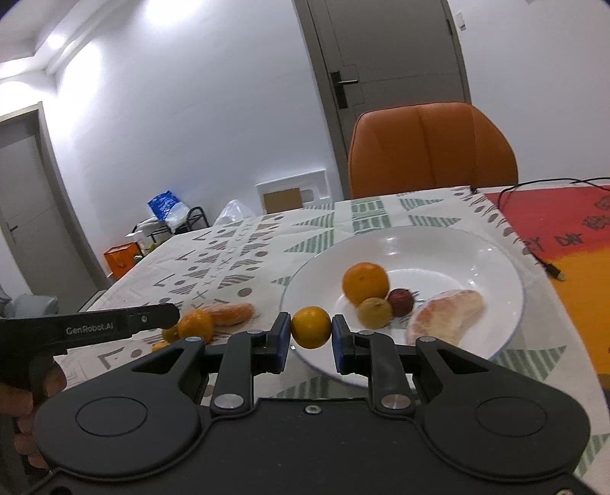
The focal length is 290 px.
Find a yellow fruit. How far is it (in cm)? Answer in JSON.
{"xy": [375, 312], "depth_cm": 22.4}
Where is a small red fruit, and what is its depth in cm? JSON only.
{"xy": [401, 302], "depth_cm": 23.0}
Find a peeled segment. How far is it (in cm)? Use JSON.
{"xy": [233, 312], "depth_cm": 28.7}
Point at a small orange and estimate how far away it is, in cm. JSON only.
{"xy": [312, 327], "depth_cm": 12.3}
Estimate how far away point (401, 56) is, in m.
1.296
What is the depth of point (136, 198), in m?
2.015
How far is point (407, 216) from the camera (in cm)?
40.6
